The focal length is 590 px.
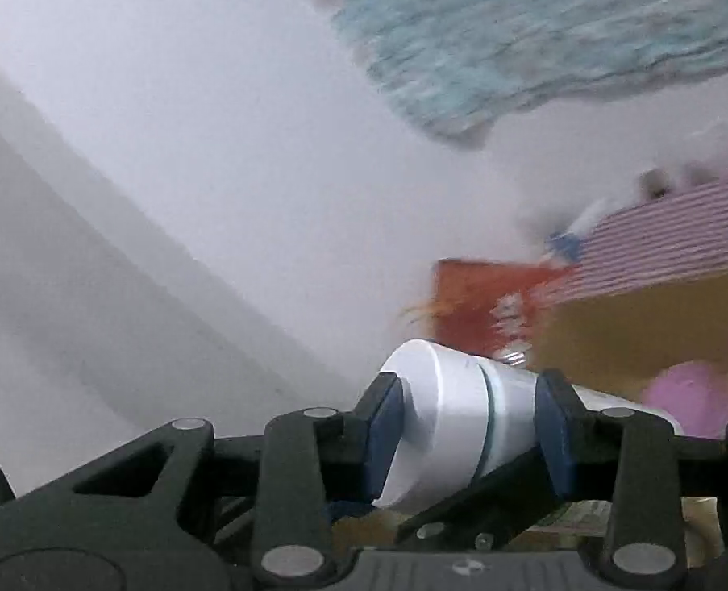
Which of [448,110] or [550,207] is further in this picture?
[550,207]

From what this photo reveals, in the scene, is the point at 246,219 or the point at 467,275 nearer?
the point at 246,219

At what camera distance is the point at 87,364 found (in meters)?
1.071

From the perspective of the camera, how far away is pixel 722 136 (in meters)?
0.904

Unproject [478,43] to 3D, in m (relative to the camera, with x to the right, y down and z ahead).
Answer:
(0.195, -0.447, 0.995)

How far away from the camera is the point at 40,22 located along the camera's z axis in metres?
0.731

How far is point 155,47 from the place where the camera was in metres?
0.846

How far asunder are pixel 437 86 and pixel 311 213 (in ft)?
1.191

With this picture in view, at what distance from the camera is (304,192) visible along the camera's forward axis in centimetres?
98.5

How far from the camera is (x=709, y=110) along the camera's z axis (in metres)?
0.880

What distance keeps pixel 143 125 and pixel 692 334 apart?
77.4 centimetres

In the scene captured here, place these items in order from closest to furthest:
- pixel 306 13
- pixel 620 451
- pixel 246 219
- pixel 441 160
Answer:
pixel 620 451, pixel 246 219, pixel 306 13, pixel 441 160

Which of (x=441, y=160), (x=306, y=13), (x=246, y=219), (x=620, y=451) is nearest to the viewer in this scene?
(x=620, y=451)

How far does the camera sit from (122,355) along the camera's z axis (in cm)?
110.1

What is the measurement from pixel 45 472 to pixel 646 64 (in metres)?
1.301

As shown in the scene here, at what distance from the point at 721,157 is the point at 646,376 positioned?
720 mm

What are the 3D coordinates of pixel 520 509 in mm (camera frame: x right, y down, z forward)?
(33, 48, 125)

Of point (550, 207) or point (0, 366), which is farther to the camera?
point (550, 207)

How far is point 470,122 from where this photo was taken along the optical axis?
1133mm

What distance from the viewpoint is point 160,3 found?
33.59 inches

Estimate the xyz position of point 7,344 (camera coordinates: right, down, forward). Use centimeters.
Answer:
(-68.1, 10.5, 99.7)

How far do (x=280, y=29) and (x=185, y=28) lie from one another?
0.625 ft

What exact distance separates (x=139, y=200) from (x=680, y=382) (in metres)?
0.729
